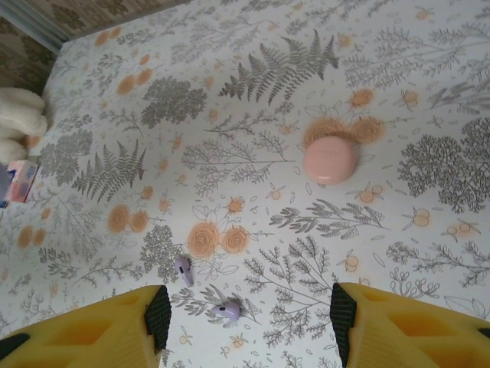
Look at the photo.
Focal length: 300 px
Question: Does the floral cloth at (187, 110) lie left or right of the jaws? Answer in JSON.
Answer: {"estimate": "left"}

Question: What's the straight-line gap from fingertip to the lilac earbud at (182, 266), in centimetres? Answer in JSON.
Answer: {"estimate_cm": 24.7}

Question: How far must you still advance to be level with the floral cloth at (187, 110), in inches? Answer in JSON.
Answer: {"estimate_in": 13.9}

